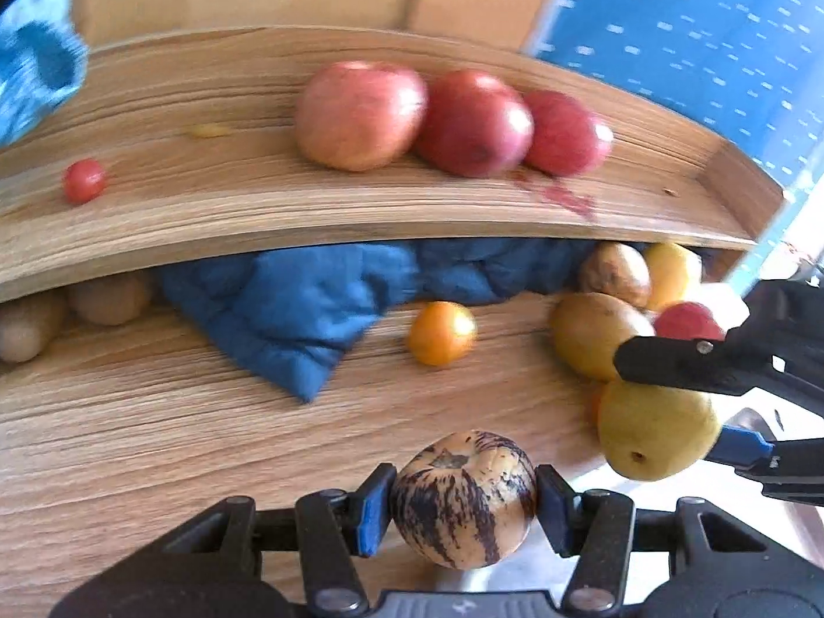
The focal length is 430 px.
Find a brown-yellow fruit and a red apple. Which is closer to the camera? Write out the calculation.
Brown-yellow fruit: pixel (589, 326), depth ~ 23.4 cm
Red apple: pixel (359, 113), depth ~ 17.2 cm
Comparison: 17.2 < 23.4
Answer: red apple
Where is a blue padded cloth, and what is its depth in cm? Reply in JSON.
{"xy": [284, 313], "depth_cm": 18.7}
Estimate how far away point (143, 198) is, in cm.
15.3
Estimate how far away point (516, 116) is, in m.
0.211
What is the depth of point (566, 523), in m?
0.102
